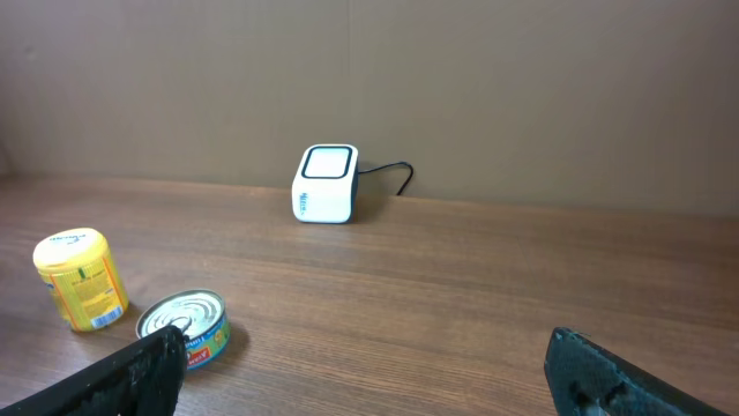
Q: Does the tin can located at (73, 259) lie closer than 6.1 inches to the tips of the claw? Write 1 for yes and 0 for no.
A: 0
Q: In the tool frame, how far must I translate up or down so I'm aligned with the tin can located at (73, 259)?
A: 4.4 inches down
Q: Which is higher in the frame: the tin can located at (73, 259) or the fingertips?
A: the tin can located at (73, 259)
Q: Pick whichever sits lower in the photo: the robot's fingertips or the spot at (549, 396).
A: the spot at (549, 396)
